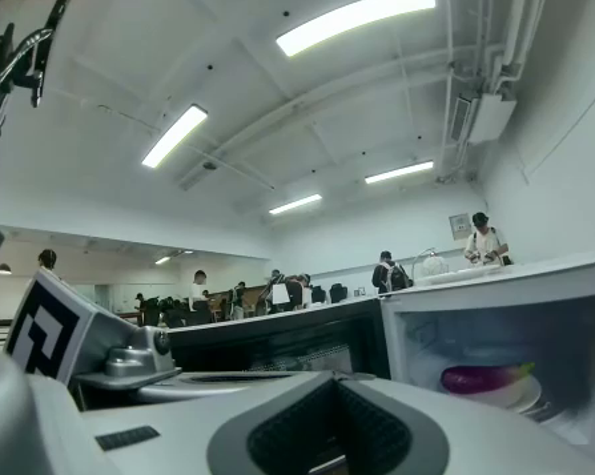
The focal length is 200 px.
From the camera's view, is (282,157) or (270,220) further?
(270,220)

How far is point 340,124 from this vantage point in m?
2.914

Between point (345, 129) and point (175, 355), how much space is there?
3478 mm

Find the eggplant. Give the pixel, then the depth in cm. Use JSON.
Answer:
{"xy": [490, 379], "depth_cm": 16.4}

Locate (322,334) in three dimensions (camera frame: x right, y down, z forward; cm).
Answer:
(3.1, 13.0, 24.7)

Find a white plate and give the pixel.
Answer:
(537, 395)

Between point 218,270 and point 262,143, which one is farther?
point 218,270

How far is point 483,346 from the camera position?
0.300 metres

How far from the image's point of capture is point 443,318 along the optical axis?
367 millimetres

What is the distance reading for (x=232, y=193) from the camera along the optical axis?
4628 millimetres

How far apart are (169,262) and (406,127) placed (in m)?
5.627

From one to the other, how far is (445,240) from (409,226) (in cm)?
80.8

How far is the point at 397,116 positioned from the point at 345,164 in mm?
1352

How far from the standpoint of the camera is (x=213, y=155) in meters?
3.311

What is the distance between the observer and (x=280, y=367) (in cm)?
22.5

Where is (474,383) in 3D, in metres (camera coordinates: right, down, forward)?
(0.254, 0.210, 0.174)

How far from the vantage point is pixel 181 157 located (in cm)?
326.4

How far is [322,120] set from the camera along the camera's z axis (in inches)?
112.19
